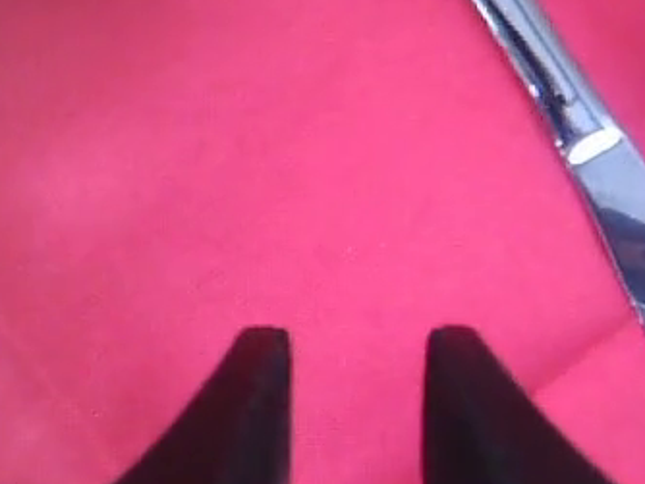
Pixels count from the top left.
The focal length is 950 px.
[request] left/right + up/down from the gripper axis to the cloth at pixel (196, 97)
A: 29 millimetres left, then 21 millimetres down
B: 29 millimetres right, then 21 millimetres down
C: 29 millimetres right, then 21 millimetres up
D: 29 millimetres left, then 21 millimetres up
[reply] D
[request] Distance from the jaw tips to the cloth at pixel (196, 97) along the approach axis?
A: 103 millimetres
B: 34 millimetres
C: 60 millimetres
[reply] C
